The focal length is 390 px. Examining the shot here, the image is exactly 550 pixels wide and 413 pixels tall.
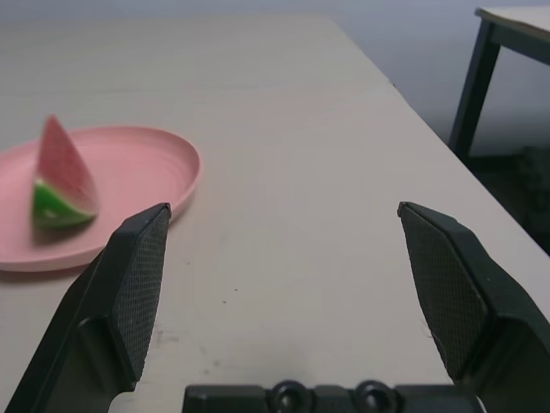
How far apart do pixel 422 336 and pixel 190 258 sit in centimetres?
15.2

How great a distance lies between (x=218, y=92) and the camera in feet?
1.719

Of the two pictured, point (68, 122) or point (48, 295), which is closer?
point (48, 295)

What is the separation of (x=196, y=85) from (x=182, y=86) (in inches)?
0.77

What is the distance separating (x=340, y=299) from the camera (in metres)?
0.248

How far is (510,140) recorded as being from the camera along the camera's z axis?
47.99 inches

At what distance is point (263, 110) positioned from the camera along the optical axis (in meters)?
0.480

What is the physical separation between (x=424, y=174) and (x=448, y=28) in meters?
0.815

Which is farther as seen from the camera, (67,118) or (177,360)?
(67,118)

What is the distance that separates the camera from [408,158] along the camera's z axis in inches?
15.79

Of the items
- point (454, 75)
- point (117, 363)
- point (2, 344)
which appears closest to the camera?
point (117, 363)

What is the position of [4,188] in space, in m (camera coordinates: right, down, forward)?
(-0.225, -0.015, 0.309)

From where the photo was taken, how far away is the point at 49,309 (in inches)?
8.83

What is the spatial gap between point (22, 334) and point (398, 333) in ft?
0.695

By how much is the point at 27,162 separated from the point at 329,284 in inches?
11.23

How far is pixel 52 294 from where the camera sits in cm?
23.3

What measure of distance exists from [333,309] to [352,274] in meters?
0.034

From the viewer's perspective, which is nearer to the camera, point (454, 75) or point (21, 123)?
point (21, 123)

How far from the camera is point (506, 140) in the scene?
3.993ft

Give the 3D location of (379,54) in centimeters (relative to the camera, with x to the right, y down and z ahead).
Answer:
(26.9, -39.2, 100.4)

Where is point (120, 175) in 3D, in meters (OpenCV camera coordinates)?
(-0.135, -0.027, 0.333)

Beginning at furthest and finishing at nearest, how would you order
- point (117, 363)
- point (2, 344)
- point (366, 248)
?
point (366, 248), point (2, 344), point (117, 363)

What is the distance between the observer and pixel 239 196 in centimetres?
33.4
